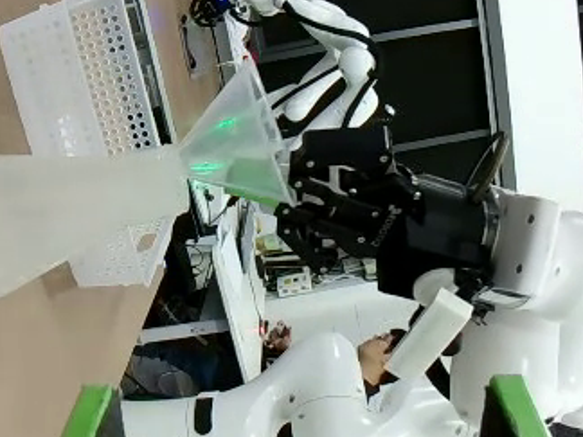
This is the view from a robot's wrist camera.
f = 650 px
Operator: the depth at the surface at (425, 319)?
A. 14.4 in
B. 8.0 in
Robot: A.
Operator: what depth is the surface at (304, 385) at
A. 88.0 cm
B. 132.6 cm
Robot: A.
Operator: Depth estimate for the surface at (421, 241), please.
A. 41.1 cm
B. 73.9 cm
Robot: A.
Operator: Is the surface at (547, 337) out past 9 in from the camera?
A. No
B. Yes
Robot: B.
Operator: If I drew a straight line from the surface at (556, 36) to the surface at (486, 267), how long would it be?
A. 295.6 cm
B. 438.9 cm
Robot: B.
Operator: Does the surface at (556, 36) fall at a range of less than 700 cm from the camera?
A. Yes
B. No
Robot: A.
